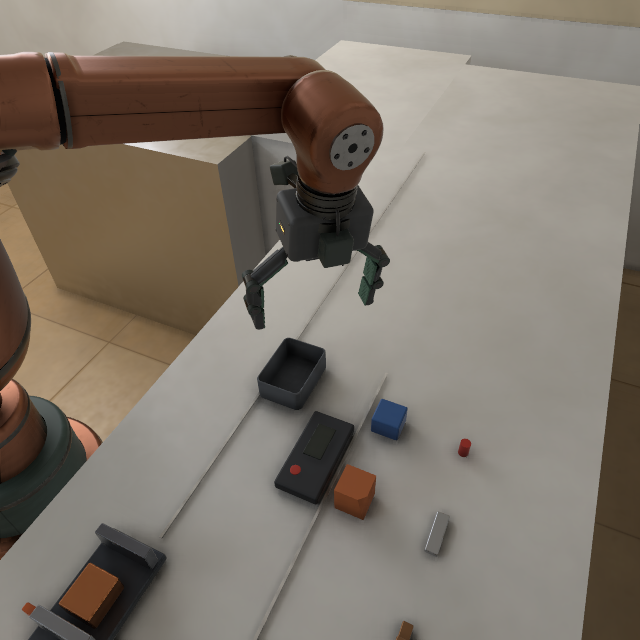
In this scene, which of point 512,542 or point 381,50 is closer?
point 512,542

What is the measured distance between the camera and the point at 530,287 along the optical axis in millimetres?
1095

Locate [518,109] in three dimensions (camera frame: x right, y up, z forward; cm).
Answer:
(62.3, 66.1, 170.6)

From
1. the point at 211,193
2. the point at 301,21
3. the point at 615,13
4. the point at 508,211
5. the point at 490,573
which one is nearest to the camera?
the point at 490,573

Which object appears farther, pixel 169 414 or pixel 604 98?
pixel 604 98

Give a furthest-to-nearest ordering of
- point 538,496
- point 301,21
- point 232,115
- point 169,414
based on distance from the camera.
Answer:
point 301,21, point 169,414, point 538,496, point 232,115

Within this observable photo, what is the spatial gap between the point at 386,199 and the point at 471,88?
0.770 m

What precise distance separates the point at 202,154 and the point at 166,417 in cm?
104.1

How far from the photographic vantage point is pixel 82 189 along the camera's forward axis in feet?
6.524

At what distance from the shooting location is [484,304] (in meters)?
1.063

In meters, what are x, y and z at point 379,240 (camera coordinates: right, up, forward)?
(0.134, 0.179, 1.225)

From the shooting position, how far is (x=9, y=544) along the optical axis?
3.892 feet

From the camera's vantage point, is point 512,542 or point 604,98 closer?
point 512,542

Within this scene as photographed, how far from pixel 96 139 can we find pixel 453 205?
1.009m

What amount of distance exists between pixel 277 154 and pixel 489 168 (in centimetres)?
68.0

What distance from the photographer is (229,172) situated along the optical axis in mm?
1701

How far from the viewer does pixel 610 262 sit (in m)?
1.145

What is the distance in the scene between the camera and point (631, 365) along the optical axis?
6.921ft

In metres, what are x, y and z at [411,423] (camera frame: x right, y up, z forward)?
(0.146, -0.165, 0.867)

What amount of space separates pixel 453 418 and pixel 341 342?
24.6cm

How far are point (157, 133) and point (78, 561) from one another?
0.572 m

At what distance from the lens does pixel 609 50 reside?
2.016 m

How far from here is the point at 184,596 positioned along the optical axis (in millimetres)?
688
